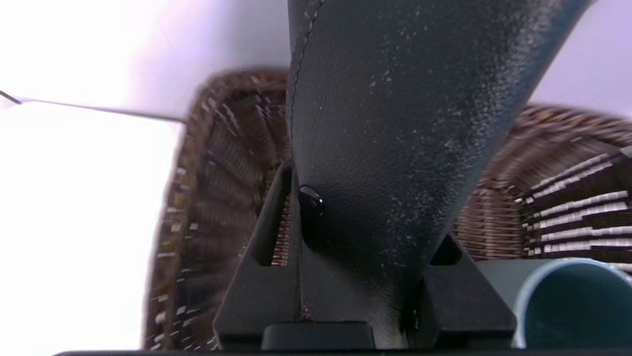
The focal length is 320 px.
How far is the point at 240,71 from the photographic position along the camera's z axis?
0.651 ft

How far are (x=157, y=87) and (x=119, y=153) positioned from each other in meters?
0.08

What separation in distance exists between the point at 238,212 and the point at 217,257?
4.0cm

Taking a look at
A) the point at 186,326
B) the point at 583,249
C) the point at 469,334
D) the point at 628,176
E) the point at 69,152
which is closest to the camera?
the point at 469,334

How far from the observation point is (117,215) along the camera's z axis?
27.9 centimetres

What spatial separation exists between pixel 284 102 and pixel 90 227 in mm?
208

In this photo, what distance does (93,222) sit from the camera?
0.28 metres

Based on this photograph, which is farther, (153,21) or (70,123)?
(70,123)

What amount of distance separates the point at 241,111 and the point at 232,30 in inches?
1.94

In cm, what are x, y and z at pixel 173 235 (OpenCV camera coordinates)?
(-7.7, 3.0, 17.2)

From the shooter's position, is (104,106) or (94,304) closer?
(94,304)

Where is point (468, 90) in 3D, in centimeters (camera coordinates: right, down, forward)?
(2.5, -1.5, 5.3)

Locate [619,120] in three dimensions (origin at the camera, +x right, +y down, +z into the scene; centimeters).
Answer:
(19.2, -3.8, 19.9)

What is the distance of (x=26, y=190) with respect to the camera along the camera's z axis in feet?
0.93

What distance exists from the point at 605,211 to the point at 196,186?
270 millimetres

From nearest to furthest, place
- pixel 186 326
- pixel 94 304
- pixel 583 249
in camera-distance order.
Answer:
pixel 186 326, pixel 583 249, pixel 94 304

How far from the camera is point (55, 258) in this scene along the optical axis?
26.6cm

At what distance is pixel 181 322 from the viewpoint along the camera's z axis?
0.567ft

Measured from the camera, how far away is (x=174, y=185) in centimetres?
17.7

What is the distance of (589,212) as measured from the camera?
22.6cm

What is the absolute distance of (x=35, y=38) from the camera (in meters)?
0.21

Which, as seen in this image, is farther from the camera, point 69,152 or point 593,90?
point 69,152

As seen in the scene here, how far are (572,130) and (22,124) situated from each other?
45.6cm
